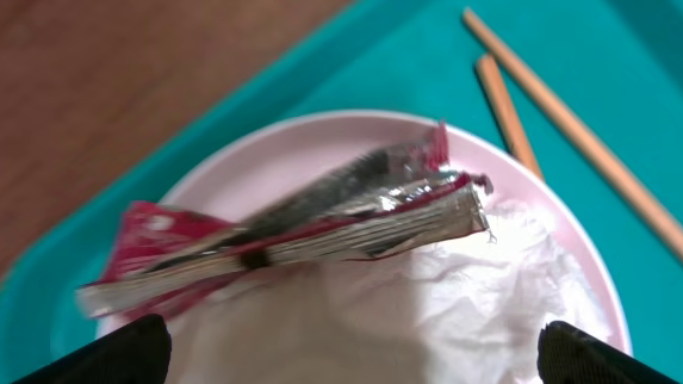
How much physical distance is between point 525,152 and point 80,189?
186 mm

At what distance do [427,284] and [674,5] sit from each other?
148 millimetres

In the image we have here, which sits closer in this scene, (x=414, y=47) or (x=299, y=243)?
(x=299, y=243)

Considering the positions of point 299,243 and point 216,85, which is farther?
point 216,85

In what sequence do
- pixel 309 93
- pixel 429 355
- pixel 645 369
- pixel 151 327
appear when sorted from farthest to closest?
1. pixel 309 93
2. pixel 429 355
3. pixel 151 327
4. pixel 645 369

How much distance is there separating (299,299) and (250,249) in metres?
0.054

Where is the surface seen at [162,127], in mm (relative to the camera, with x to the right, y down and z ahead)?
(-77, -28, 170)

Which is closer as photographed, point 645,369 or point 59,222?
point 645,369

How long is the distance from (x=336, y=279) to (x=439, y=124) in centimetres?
7.1

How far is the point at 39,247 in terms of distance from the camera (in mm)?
153

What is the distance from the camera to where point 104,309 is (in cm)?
12.6

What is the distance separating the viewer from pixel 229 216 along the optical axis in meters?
0.155

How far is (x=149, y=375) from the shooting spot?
88mm

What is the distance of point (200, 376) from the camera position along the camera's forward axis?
0.152 metres

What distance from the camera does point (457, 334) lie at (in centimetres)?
14.3

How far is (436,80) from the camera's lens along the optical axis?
16.3 cm

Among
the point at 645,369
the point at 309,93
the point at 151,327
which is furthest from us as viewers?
the point at 309,93

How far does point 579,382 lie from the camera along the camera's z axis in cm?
7.7

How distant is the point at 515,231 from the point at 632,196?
0.173 feet

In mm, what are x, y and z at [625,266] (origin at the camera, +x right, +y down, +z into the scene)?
(115, 30, 150)

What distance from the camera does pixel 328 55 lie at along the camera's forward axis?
0.522 feet

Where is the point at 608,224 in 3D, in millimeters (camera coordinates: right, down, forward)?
(108, 13, 152)

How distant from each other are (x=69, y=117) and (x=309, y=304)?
0.134 meters
